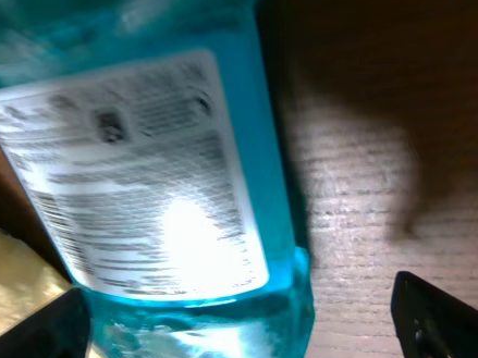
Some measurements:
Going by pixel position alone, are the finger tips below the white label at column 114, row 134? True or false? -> true
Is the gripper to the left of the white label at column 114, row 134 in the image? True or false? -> false
